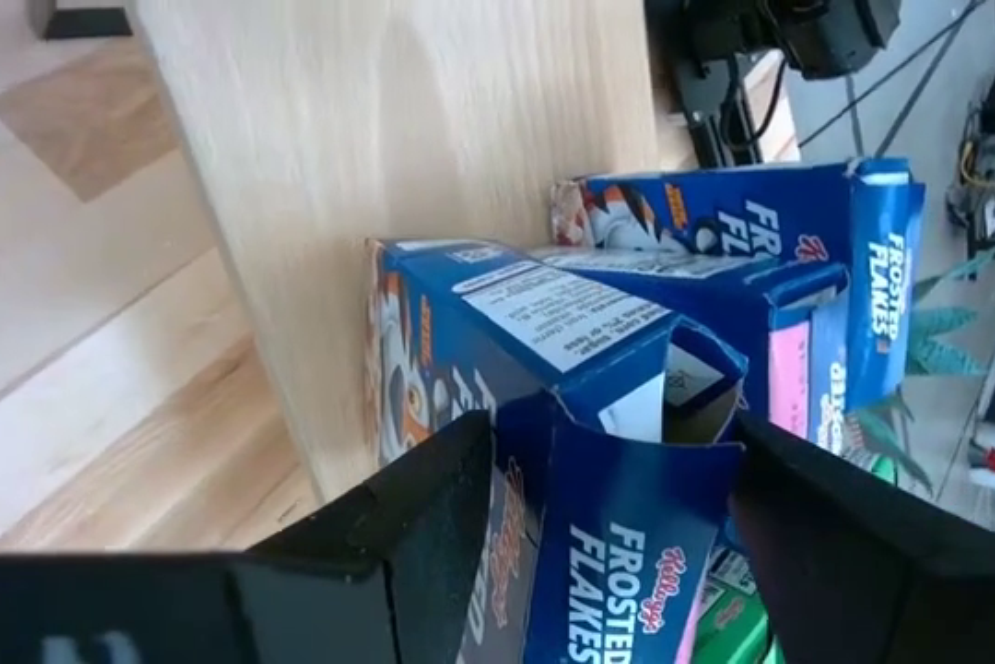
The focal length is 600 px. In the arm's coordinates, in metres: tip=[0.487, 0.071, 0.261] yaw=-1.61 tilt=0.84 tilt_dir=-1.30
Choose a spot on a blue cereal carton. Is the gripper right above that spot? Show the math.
Blue cereal carton: at (625, 526)
Spot straight below the gripper: (417, 386)
Error right in the image ~ -0.016 m (measured in the arm's xy plane; from this camera angle, the point appears right of the landing spot)
Error up in the image ~ -0.007 m
Image right, in the arm's axes = (cos(yaw), sin(yaw)) = (cos(-1.61), sin(-1.61)) = (-0.039, -0.999)
Image up, in the arm's axes = (-sin(yaw), cos(yaw)) = (0.999, -0.039)
Move = error right * image right + error up * image up = -0.016 * (-0.039, -0.999) + (-0.007) * (0.999, -0.039) = (-0.006, 0.016) m
Target = tip + move = (0.487, 0.071) + (-0.006, 0.016) = (0.481, 0.087) m
Length of the move = sqrt((-0.006)**2 + 0.016**2) = 0.017 m
Lined up (within 0.02 m)? 0.017 < 0.02, so yes
